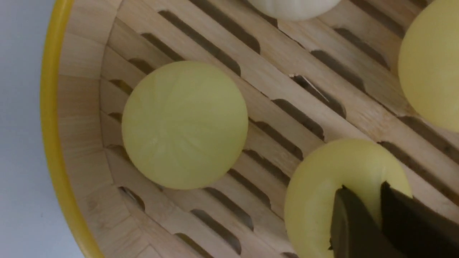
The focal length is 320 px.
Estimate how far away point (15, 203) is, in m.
0.216
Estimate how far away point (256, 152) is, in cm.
15.7
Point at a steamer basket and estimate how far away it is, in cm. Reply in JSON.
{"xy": [311, 68], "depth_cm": 14.9}
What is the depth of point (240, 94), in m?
0.136
